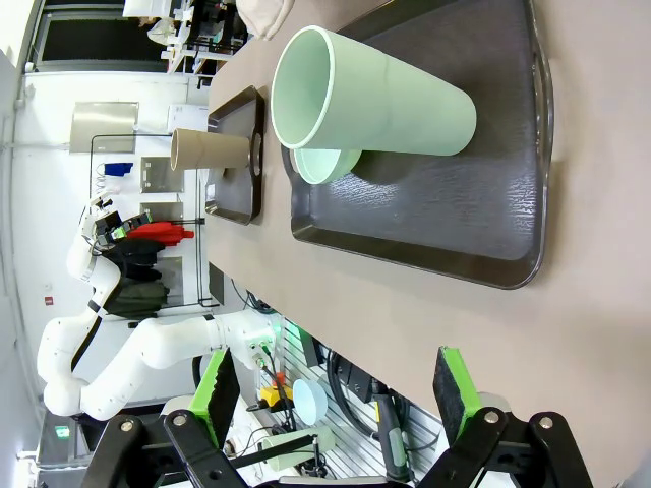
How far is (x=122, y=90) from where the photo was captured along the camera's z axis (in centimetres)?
347.0

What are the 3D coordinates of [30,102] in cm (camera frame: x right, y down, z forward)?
(-337.8, -170.3, 290.6)

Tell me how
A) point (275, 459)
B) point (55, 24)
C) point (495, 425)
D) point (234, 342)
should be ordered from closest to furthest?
point (495, 425) < point (275, 459) < point (234, 342) < point (55, 24)

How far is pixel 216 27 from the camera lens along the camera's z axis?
257.2cm

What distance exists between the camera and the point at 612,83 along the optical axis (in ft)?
0.61

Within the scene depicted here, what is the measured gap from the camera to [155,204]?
12.637 feet

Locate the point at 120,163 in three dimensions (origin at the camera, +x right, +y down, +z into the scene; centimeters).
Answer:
(-232.5, -100.2, 356.7)

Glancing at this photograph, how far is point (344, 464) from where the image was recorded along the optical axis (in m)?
0.79

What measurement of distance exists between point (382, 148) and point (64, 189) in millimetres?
4271

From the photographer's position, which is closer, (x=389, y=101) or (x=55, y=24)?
(x=389, y=101)

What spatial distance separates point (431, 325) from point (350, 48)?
274 mm

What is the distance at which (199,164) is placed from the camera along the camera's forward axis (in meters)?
0.70

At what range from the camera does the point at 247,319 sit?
3.382 feet

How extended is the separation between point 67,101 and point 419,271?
446.0 cm

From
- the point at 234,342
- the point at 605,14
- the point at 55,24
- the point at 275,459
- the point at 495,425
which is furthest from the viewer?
the point at 55,24

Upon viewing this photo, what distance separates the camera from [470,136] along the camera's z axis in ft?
0.98

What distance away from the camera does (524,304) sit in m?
0.27

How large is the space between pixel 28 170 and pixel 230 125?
3.81 meters

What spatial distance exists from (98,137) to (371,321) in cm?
418.9

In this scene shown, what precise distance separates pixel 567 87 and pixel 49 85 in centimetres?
470.3

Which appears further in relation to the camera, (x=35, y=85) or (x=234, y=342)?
(x=35, y=85)

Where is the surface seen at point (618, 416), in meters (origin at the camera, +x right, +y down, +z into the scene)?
(0.217, 0.122, 0.196)

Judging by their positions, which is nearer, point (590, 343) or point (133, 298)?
point (590, 343)
